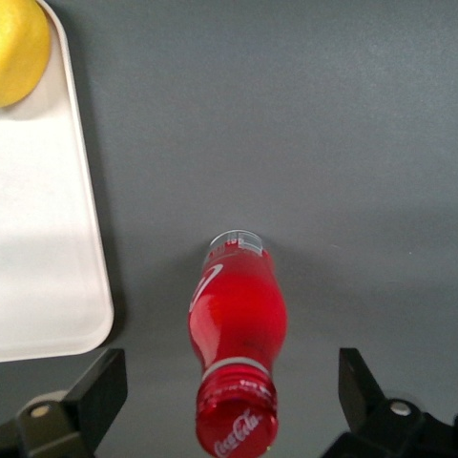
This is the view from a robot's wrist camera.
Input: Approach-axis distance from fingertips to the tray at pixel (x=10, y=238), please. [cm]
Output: 12.4 cm.
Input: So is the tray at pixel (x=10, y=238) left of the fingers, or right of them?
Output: Left.
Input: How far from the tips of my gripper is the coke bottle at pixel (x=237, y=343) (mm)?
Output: 14 mm.
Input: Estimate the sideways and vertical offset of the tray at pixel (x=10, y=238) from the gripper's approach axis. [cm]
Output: Left by 17.3 cm / up by 3.1 cm.
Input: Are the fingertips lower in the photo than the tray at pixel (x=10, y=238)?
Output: Yes.
